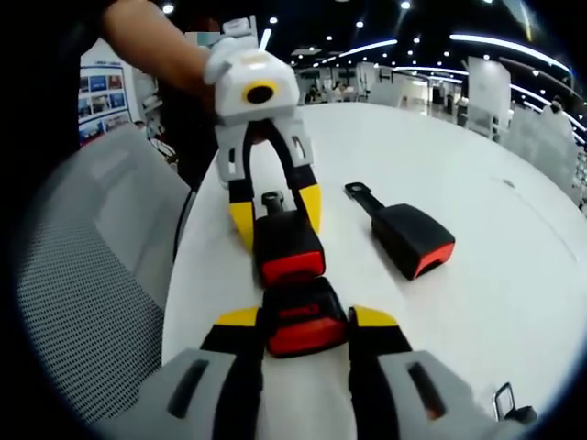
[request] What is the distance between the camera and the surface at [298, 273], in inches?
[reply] Its depth is about 5.3 in.
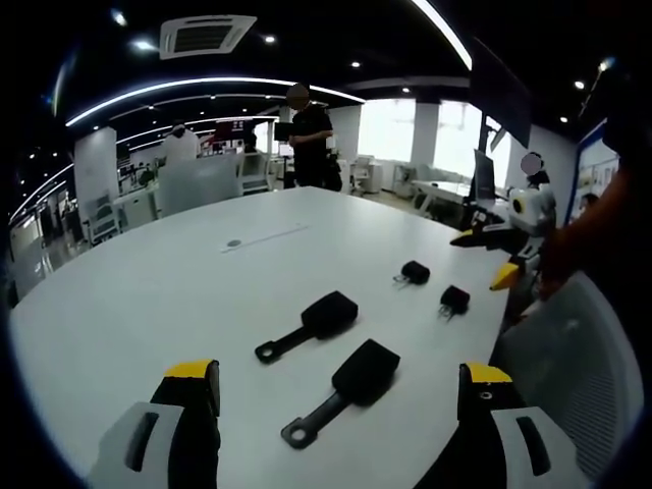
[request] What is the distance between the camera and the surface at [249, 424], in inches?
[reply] Its depth is about 6.6 in.
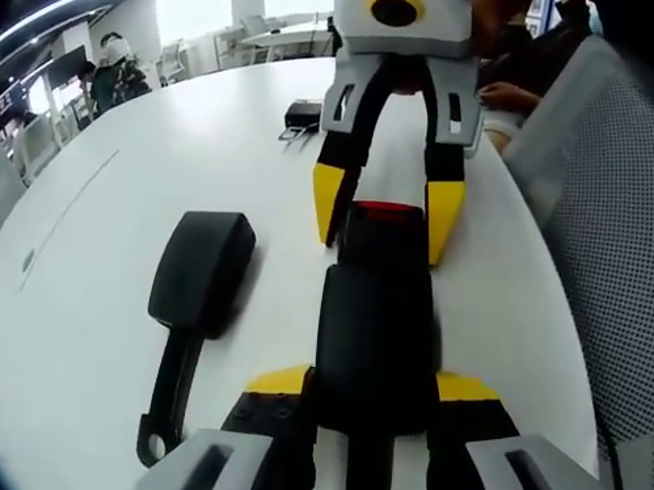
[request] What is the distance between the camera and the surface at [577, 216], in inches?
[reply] Its depth is about 6.0 in.
